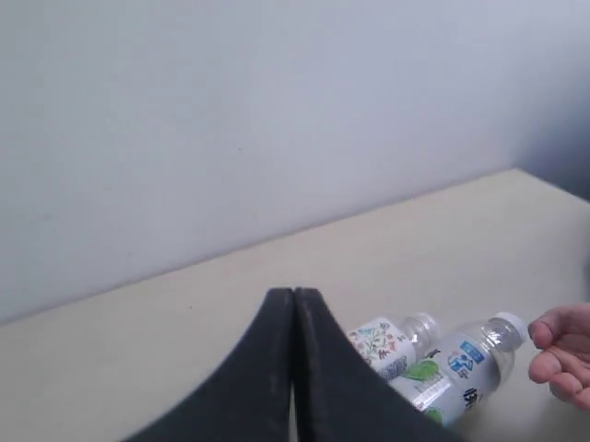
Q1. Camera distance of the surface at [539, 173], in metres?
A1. 0.961m

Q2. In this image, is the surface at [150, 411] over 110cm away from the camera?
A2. no

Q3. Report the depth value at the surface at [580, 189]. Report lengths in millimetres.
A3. 1078mm

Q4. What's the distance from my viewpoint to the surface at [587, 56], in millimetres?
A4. 816mm

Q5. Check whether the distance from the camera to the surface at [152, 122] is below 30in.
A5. yes

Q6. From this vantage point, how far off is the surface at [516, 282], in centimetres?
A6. 62.6cm

